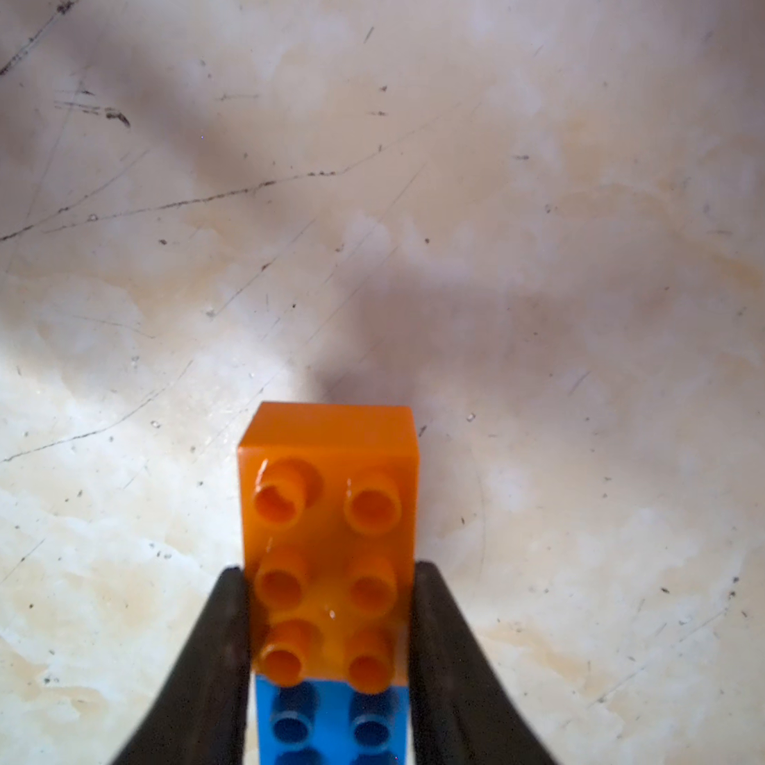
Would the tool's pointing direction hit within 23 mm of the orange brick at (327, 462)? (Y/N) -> N.
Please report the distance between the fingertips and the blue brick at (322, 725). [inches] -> 0.8 in.
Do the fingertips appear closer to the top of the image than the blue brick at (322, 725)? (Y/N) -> Y.
